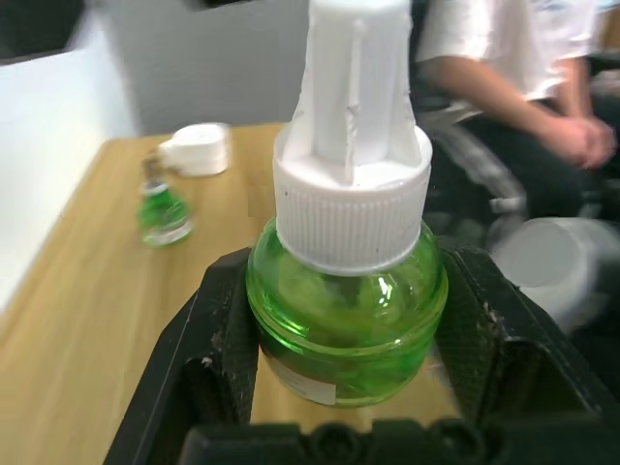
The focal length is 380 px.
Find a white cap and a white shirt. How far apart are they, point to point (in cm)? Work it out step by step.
White cap: at (352, 160), depth ~ 5.9 cm
White shirt: at (521, 38), depth ~ 82.8 cm
Difference across the image ~ 62.0 cm
Depth difference = 82.8 - 5.9 = 76.9 cm
Distance = sqrt(difference across the image**2 + depth difference**2) = sqrt(62.0**2 + 76.9**2) = 98.8 cm
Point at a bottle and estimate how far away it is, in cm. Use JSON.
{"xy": [347, 280], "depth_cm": 6.7}
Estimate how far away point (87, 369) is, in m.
0.249
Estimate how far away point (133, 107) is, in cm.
69.5
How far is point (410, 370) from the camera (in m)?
0.078
